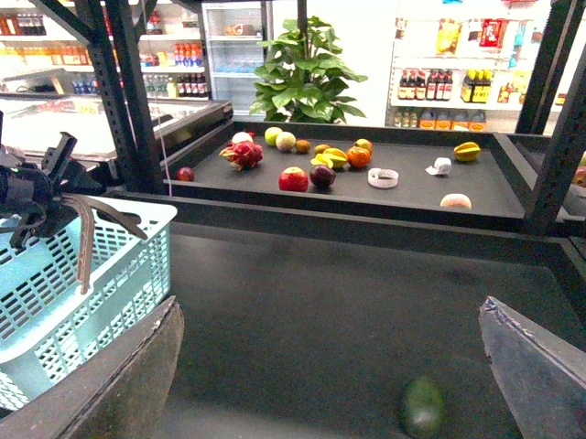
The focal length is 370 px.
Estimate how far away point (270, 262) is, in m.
0.860
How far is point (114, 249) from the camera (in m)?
0.704
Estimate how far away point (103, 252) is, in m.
0.717
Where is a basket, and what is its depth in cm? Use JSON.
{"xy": [53, 326], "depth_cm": 42.0}
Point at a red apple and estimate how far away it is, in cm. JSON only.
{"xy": [294, 178], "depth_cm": 113.3}
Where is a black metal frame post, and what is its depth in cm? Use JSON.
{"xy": [540, 98], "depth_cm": 161.9}
